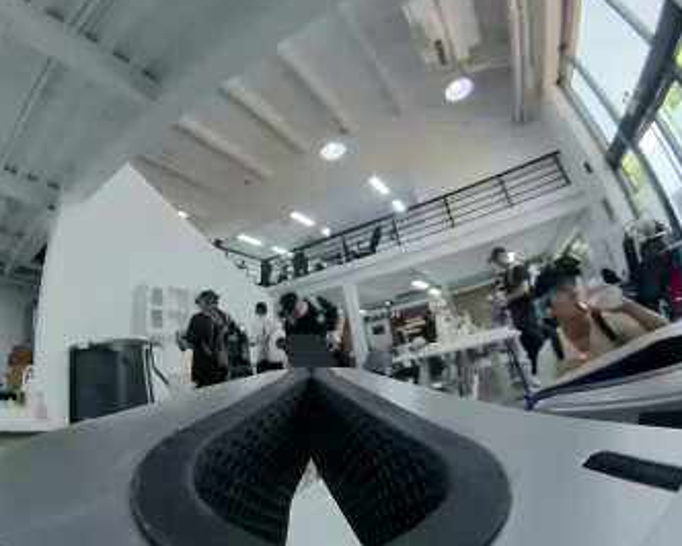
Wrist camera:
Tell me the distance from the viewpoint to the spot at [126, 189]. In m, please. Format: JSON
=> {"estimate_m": 3.46}
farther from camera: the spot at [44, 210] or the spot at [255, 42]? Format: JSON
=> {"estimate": "spot at [44, 210]"}
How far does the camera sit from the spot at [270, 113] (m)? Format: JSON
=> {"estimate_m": 5.89}
